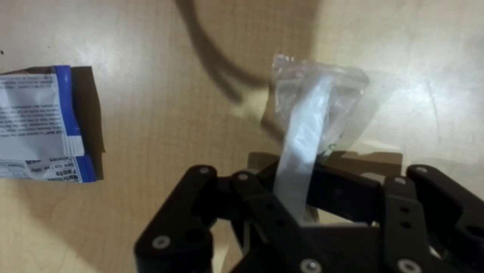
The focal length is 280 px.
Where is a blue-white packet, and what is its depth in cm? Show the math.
Location: (42, 154)
Edge pixels: (48, 67), (48, 179)
Apparent size = 179 - 67 = 112 px
Real size ≈ 6.9 cm
Distance = focal length × real size / apparent size = 280 × 6.9 / 112 = 17.2 cm
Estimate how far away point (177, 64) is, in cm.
15.6
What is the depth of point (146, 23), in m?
0.153
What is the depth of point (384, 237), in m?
0.079
